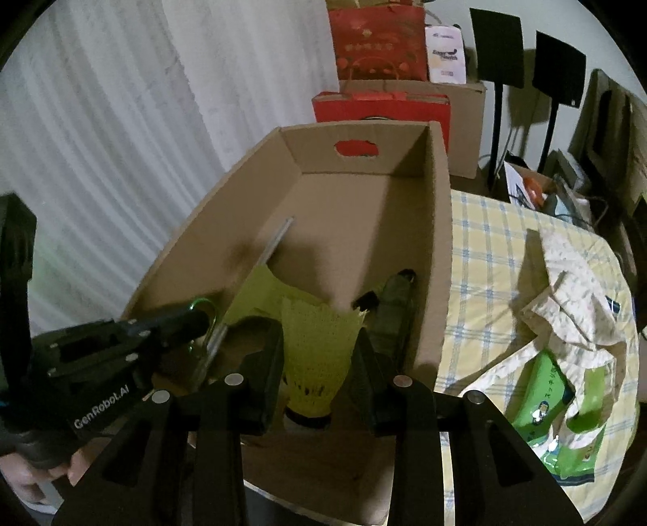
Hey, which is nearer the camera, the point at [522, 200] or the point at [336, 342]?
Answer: point at [336, 342]
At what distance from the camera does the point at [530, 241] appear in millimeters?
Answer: 222
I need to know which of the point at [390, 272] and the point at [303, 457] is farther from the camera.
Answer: point at [390, 272]
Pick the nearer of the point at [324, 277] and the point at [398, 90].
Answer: point at [324, 277]
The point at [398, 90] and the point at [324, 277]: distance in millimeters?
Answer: 502
